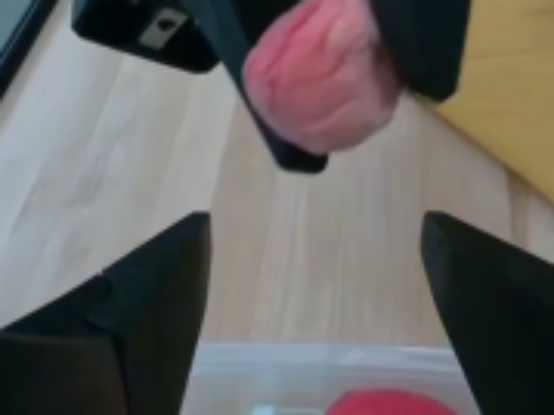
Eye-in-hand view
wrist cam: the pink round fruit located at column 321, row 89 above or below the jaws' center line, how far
Up: 1.5 inches.

